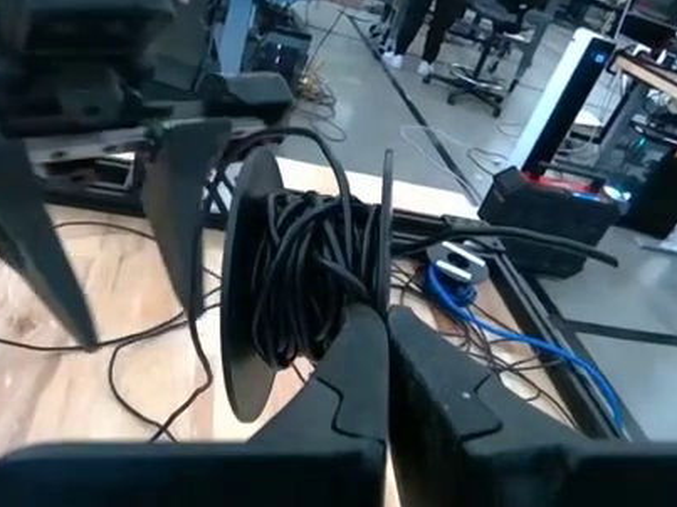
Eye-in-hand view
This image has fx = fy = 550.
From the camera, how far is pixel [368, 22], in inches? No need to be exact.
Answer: 194 in.
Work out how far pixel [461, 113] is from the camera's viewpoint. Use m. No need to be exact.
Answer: 4.06 m.
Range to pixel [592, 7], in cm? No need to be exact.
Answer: 388 cm.
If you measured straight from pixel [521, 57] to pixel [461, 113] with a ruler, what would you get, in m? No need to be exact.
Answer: 1.38 m.
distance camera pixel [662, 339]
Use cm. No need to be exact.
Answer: 226 cm.
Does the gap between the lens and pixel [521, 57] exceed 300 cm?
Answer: Yes.
